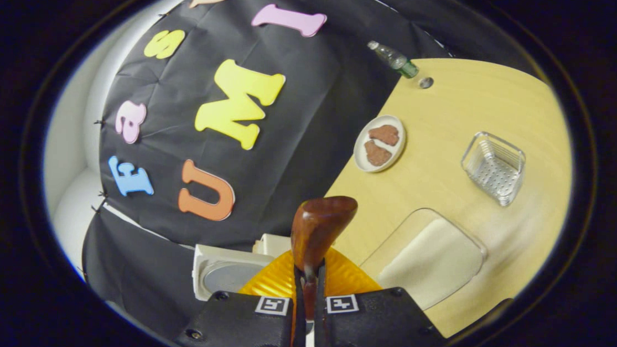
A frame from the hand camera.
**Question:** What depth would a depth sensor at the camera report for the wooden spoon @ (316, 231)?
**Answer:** 8.5 cm

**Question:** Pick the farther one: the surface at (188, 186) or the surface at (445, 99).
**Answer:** The surface at (188, 186)

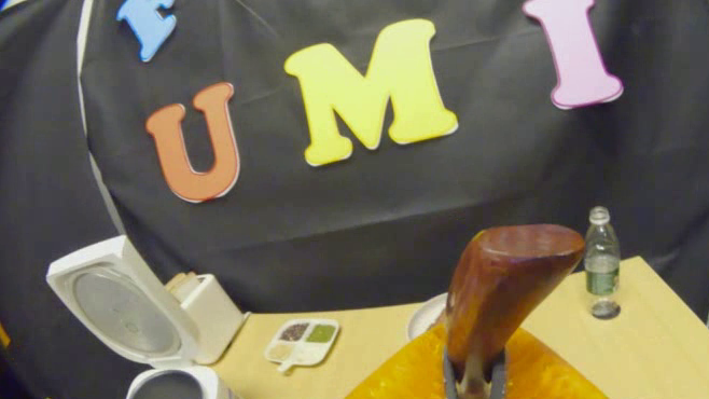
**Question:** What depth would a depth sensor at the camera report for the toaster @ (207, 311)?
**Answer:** 74.3 cm

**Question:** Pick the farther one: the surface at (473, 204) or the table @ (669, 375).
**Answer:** The surface at (473, 204)

